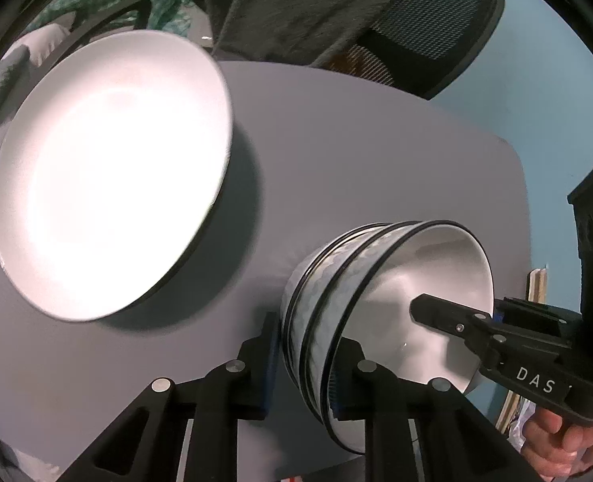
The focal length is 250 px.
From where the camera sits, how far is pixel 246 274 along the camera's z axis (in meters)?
0.164

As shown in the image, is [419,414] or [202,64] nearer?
[419,414]

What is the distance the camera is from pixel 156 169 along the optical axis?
5.00 inches

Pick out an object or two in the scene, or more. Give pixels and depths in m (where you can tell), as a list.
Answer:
- round grey table (361,154): 0.190 m
- dark mesh chair (422,29)

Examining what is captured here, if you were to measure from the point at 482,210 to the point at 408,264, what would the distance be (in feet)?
0.704

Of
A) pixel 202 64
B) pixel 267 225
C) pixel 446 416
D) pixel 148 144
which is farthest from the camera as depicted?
pixel 267 225

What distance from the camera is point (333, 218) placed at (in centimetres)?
18.3

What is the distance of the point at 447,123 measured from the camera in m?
0.229

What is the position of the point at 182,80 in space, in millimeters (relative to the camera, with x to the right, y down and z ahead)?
(-66, -95, 111)

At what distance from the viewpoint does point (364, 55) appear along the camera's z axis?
11.30 inches

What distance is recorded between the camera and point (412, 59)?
239 mm

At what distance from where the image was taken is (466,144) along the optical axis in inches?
9.44

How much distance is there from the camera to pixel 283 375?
0.170 meters

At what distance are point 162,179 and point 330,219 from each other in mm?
119

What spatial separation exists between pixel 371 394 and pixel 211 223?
0.136m

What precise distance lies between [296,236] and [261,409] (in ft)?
0.410

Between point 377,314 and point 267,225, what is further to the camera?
point 267,225

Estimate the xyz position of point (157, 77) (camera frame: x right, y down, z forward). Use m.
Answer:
(-0.087, -0.104, 0.111)
